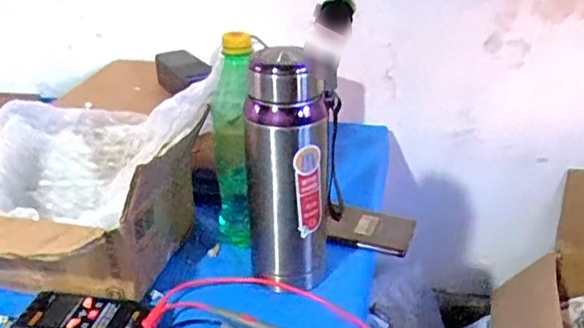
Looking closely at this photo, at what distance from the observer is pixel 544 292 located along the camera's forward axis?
3.301 feet

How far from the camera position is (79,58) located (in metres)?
1.075

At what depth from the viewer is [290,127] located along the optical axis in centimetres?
50.5

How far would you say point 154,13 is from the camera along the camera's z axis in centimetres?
101.2

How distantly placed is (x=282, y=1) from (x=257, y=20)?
130mm

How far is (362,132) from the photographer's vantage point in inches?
38.09

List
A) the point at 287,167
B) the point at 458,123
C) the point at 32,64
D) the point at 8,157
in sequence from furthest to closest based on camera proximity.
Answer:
the point at 32,64, the point at 458,123, the point at 8,157, the point at 287,167

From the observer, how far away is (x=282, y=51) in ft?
1.637

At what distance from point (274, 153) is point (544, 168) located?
2.848 feet

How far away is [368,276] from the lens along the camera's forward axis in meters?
1.008

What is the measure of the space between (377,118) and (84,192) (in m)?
0.622

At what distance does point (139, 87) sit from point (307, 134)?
447mm

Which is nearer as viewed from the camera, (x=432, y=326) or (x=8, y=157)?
(x=8, y=157)

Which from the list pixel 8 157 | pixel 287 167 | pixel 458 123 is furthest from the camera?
pixel 458 123

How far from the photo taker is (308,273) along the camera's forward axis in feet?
1.892

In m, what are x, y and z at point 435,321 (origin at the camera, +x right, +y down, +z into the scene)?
(0.261, 0.286, 1.040)

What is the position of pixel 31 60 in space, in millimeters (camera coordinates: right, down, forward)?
(-505, -201, 1111)

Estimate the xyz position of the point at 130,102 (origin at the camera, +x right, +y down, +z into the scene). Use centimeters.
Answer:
(-25.1, -9.6, 89.3)

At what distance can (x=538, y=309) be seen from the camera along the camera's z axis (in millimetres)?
1026

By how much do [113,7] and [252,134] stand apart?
0.621 metres

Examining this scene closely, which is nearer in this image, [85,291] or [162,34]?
[85,291]

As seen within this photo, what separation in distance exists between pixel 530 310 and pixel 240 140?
706mm

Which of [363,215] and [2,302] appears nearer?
[2,302]
